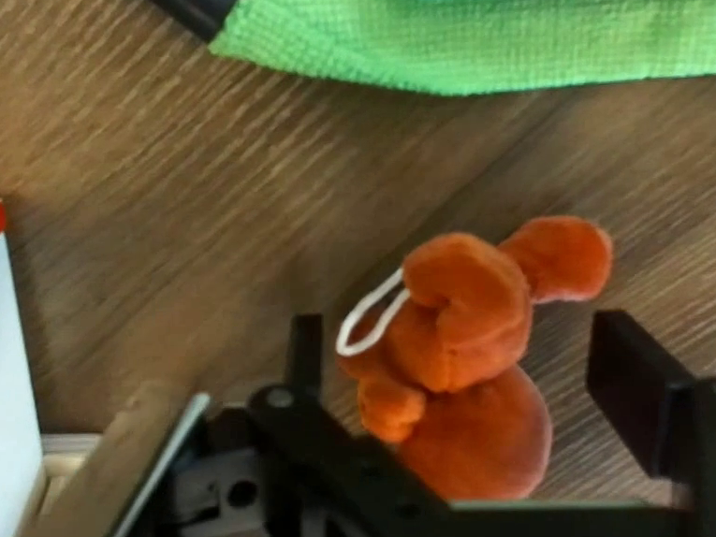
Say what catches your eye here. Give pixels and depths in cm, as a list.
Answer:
- orange plush (472, 340): 14.5 cm

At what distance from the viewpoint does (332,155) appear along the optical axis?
156mm

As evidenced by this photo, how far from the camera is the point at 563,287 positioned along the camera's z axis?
16.1 centimetres

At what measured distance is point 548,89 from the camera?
0.506 feet

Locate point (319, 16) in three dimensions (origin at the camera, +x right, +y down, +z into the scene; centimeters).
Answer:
(-0.8, -5.0, 13.5)

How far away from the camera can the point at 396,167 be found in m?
0.159

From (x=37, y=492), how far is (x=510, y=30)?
0.529 feet

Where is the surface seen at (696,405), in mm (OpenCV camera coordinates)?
(55, 22, 113)

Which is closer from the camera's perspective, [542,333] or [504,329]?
[504,329]

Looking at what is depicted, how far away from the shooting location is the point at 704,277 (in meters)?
0.183

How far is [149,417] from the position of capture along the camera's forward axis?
0.113m

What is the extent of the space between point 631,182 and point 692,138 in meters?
0.017

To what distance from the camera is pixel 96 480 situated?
9.7cm

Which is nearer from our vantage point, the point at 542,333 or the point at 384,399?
the point at 384,399

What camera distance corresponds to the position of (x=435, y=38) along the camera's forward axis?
0.143 metres

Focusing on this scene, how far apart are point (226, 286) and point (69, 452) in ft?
0.215

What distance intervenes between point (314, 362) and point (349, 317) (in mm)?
34
